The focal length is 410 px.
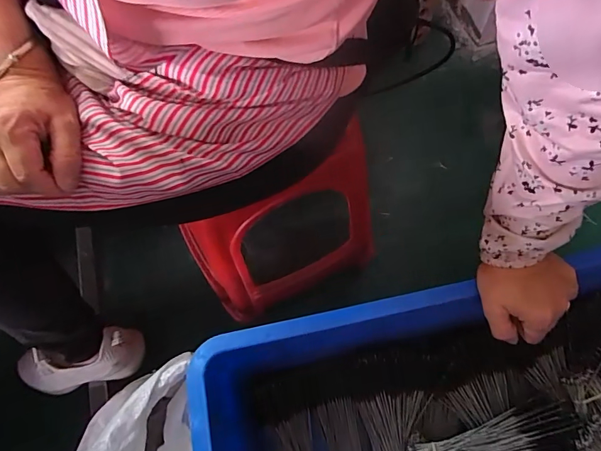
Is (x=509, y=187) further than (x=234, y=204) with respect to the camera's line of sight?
No

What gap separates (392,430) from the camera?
0.508 meters

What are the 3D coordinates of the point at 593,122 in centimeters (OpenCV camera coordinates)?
(18.2, -6.4, 24.7)

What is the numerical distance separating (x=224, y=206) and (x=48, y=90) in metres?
0.600

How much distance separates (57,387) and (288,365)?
437 mm

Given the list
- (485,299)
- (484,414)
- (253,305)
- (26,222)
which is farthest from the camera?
(253,305)

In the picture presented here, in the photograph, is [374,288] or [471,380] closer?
[471,380]

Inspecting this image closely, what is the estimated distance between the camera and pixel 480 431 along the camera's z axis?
1.600ft

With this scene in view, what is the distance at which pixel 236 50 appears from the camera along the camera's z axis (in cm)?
32.0

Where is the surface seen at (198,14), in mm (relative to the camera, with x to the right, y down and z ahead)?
(-62, -129, 264)

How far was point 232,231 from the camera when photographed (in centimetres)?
58.9

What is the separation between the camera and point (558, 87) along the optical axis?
0.789ft

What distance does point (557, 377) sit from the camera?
1.709 ft

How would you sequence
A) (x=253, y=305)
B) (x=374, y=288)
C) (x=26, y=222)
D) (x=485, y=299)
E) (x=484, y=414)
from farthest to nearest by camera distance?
(x=374, y=288) > (x=253, y=305) > (x=26, y=222) > (x=484, y=414) > (x=485, y=299)

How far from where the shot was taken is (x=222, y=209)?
95.6cm

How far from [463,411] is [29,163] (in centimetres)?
54.0

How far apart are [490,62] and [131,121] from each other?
1044mm

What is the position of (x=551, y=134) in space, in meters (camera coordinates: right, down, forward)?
(0.169, -0.061, 0.270)

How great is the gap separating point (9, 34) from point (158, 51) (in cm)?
12.8

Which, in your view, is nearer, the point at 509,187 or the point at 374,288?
the point at 509,187

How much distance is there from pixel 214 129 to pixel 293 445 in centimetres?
40.7

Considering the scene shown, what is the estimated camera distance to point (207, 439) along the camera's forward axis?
14.24 inches

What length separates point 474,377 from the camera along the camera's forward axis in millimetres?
521
